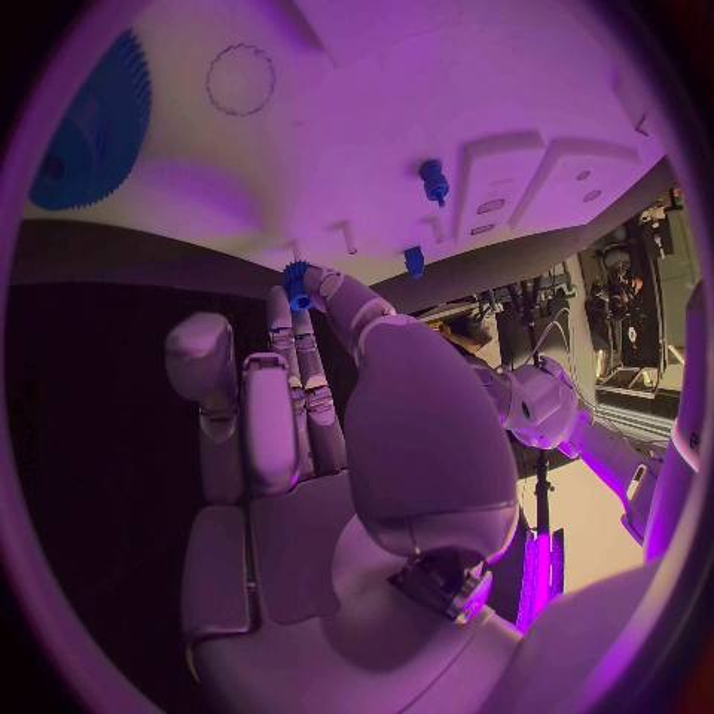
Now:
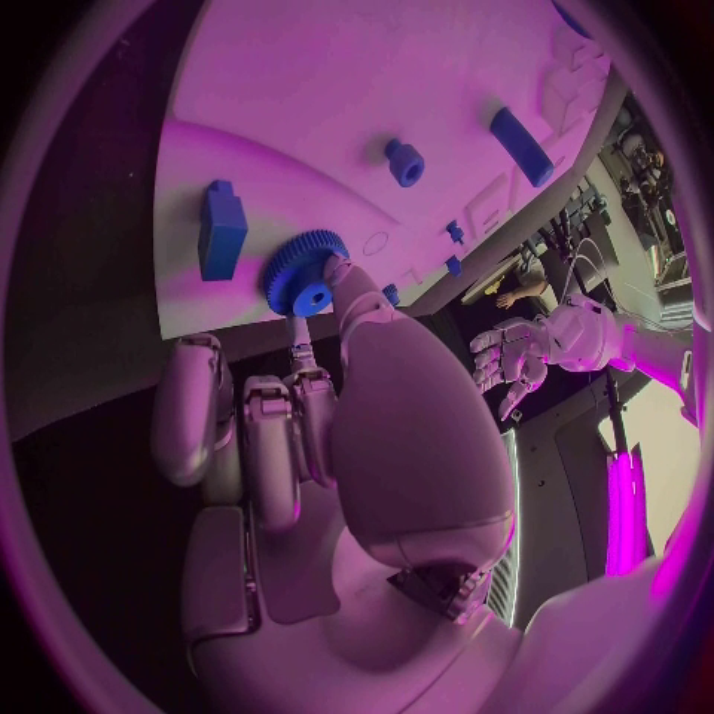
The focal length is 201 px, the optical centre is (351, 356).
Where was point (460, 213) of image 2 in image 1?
[452, 153]
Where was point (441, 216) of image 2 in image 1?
[417, 122]
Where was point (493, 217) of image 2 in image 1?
[492, 211]
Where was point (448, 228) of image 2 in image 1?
[424, 169]
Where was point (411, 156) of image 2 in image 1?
moved
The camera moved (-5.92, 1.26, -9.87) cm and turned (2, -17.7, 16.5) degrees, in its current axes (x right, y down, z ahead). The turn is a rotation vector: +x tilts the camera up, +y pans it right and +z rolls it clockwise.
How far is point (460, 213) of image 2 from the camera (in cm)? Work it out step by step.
In image 1: (452, 153)
Lens distortion: too large to triangulate
Depth ≈ 16.7 cm
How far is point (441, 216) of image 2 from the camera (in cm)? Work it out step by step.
In image 1: (417, 122)
Lens distortion: too large to triangulate
Depth ≈ 15.8 cm
